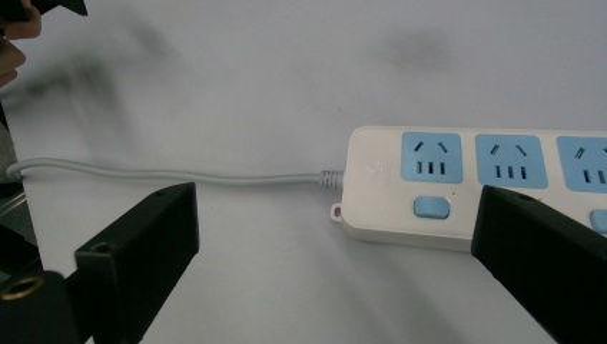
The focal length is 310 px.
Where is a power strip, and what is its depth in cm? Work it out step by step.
Position in the image: (420, 169)
Opposite edges: (468, 251), (471, 129)
Apparent size = √((471 - 468)² + (251 - 129)²) = 122 px
True size ≈ 7.2 cm
Distance = focal length · true size / apparent size = 310 · 7.2 / 122 = 18.3 cm
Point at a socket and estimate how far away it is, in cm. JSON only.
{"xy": [511, 165], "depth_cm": 17.3}
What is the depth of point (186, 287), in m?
0.209
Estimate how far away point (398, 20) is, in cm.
27.8
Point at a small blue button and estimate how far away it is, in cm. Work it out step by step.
Position in the image: (431, 207)
Opposite edges: (414, 207), (448, 207)
Apparent size = 448 - 414 = 34 px
True size ≈ 1.8 cm
Distance = focal length · true size / apparent size = 310 · 1.8 / 34 = 16.4 cm
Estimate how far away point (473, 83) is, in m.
0.235
